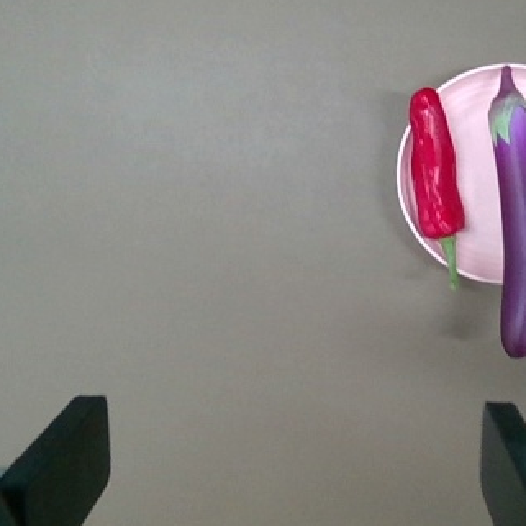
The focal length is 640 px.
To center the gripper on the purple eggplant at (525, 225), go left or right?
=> Right
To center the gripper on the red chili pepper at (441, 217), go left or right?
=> Right
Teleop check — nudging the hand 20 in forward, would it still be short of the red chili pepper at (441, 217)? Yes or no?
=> No
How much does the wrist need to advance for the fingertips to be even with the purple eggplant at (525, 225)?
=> Roughly 14.9 in
